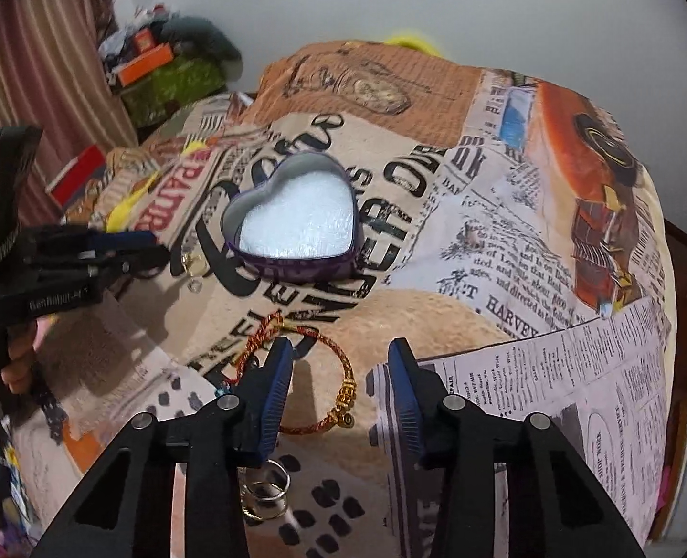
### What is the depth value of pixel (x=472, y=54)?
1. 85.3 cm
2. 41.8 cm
1. 85.3 cm

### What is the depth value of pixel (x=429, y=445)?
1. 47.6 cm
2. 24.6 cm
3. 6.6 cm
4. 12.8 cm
3. 6.6 cm

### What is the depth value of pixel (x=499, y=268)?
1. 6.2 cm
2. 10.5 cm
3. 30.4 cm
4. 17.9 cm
4. 17.9 cm

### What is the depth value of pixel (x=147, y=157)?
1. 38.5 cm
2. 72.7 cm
2. 72.7 cm

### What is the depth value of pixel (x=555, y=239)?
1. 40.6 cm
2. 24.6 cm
2. 24.6 cm

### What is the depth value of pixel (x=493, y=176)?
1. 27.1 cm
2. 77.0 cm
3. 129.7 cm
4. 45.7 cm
1. 27.1 cm

